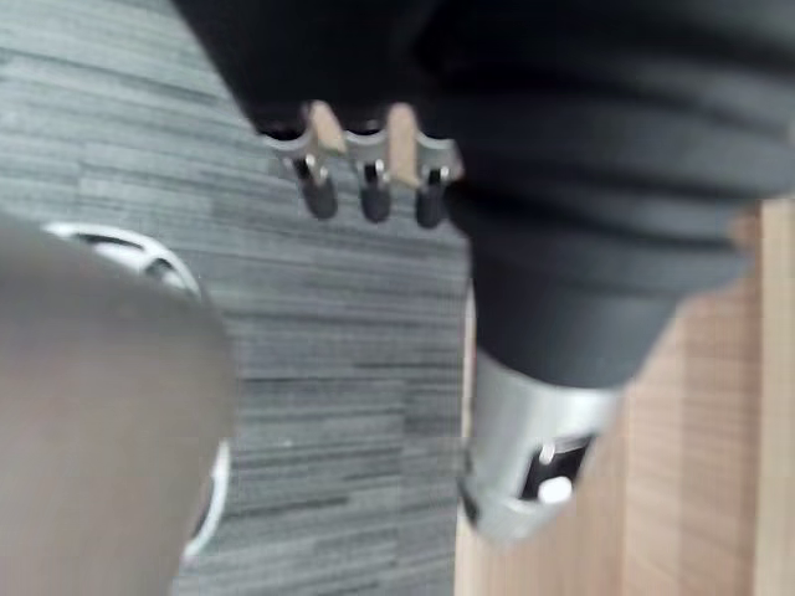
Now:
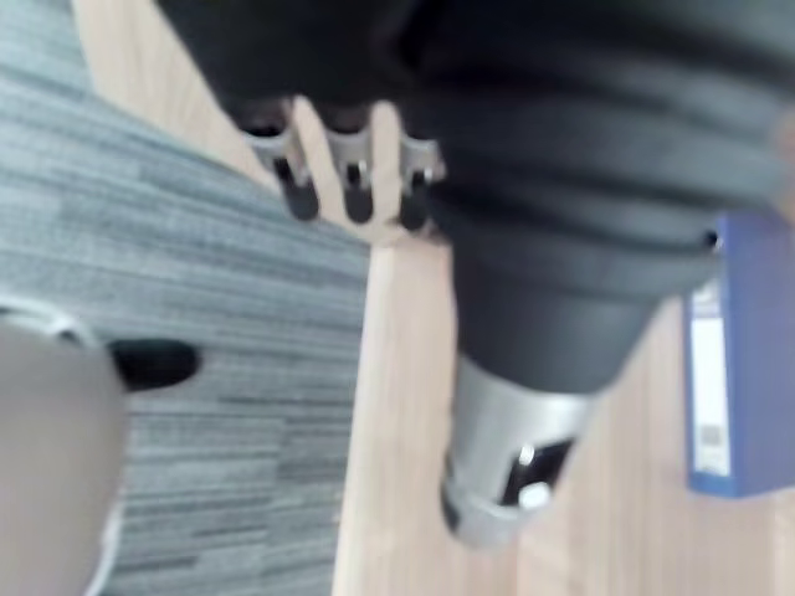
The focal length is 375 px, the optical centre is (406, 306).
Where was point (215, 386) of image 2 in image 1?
[349, 354]
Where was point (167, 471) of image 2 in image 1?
[320, 427]
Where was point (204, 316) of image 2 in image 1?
[333, 293]
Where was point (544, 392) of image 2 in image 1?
on the gripper
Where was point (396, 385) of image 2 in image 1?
hidden
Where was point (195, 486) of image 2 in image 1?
[342, 438]
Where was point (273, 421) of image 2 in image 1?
[397, 383]
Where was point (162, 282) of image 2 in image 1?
[298, 265]
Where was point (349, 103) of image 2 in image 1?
on the gripper
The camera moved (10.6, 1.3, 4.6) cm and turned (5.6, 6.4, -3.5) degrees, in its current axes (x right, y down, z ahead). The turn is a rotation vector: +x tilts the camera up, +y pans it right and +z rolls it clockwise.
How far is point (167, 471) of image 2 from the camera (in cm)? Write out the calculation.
Match in image 1: (320, 427)
Lens distortion: small
Corrected for the turn = (320, 427) rotated by (-5.6, -6.4, 3.5) degrees = (261, 467)
Parallax in x = 261 - 167 = 94 px
Pixels from centre = 261 - 406 = -145 px
Depth = (focal length * move right - pixels from centre * move ahead) / parallax = (375 * 10.6 - (-145) * 4.6) / 94 = (3975 - (-667)) / 94 = 4642 / 94 = 49.4 cm
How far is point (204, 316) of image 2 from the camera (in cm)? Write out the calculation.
Match in image 1: (333, 293)
Lens distortion: small
Corrected for the turn = (333, 293) rotated by (-5.6, -6.4, 3.5) degrees = (288, 324)
Parallax in x = 288 - 204 = 84 px
Pixels from centre = 288 - 406 = -118 px
Depth = (focal length * move right - pixels from centre * move ahead) / parallax = (375 * 10.6 - (-118) * 4.6) / 84 = (3975 - (-542.8)) / 84 = 4517.8 / 84 = 53.8 cm
